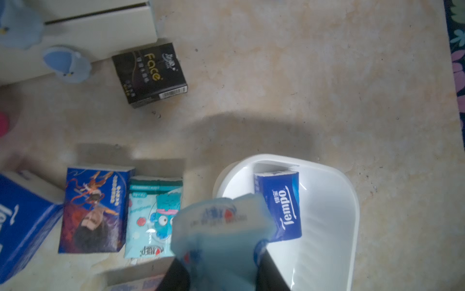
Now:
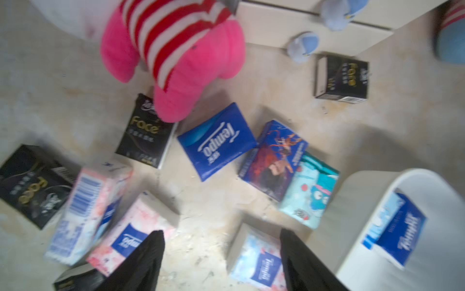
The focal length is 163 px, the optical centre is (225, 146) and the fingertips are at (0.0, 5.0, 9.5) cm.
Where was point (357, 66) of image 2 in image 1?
[154, 55]
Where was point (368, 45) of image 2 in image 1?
[148, 26]
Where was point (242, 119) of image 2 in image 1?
[20, 188]
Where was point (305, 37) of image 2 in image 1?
[45, 58]
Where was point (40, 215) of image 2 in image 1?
out of view
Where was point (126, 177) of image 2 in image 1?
out of view
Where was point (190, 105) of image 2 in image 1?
out of view
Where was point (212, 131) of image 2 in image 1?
out of view
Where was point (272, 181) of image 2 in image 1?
[95, 237]
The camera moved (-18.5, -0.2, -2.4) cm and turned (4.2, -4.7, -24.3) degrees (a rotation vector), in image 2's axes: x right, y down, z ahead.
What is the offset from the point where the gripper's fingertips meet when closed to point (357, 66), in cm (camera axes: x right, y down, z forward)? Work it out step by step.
Same point in image 1: (154, 55)
Lens distortion: small
Corrected for the turn = (154, 55) rotated by (-4.2, 4.7, 24.3) degrees = (210, 55)
Parallax in x = 210 - 357 = -147 px
Pixels from centre = 210 - 225 = -15 px
Depth = (focal length * move right - pixels from centre * move ahead) / parallax = (163 * (-18.5) - (-15) * (-2.4)) / (-147) = (-3015.5 - 36) / (-147) = -3051.5 / (-147) = 20.8 cm
Right of the camera ~ 17.0 cm
Down from the camera ~ -9.6 cm
Offset = (right, down, depth) - fingertips = (17.0, -9.6, 20.8) - (0.0, 5.0, 9.5) = (17.0, -14.6, 11.3) cm
Between the fingers? no
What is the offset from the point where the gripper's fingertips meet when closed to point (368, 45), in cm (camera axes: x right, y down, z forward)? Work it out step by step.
Same point in image 1: (148, 26)
Lens distortion: small
Corrected for the turn = (148, 26) rotated by (-4.2, 4.7, 24.3) degrees = (216, 29)
Parallax in x = 216 - 368 = -152 px
Pixels from centre = 216 - 225 = -9 px
Depth = (focal length * move right - pixels from centre * move ahead) / parallax = (163 * (-18.5) - (-9) * (-2.4)) / (-152) = (-3015.5 - 21.6) / (-152) = -3037.1 / (-152) = 20.0 cm
Right of the camera ~ 17.6 cm
Down from the camera ~ -11.7 cm
Offset = (right, down, depth) - fingertips = (17.6, -11.7, 20.0) - (0.0, 5.0, 9.5) = (17.6, -16.7, 10.5) cm
Between the fingers? no
